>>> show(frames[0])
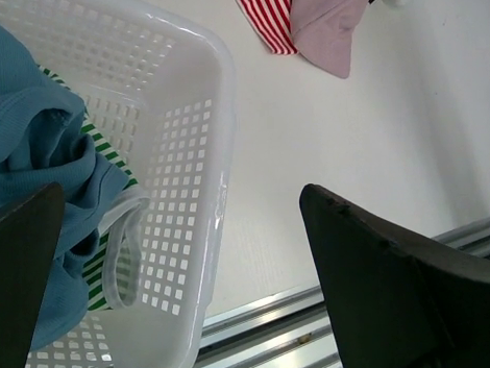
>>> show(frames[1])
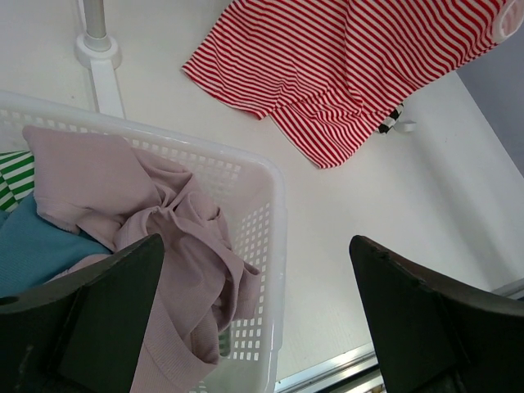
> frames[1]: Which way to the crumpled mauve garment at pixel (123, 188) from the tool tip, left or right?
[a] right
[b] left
[b] left
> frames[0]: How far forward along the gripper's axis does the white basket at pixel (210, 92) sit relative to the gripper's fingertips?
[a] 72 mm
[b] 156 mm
[b] 156 mm
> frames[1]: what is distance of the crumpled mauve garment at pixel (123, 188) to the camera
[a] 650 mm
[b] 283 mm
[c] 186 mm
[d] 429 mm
[b] 283 mm
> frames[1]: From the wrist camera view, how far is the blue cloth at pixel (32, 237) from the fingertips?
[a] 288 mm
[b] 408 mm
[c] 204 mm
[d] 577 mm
[c] 204 mm
